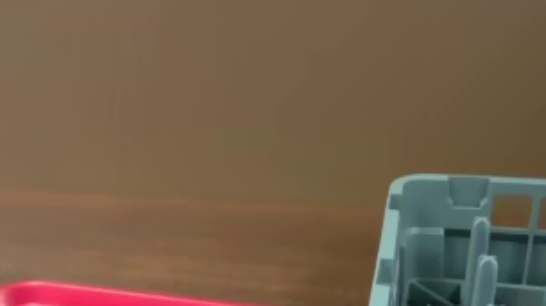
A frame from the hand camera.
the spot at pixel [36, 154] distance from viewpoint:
701 mm.
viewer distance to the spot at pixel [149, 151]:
663 mm.
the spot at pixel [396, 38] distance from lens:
563 mm.
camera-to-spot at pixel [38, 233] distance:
606 mm.
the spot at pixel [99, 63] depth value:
644 mm.
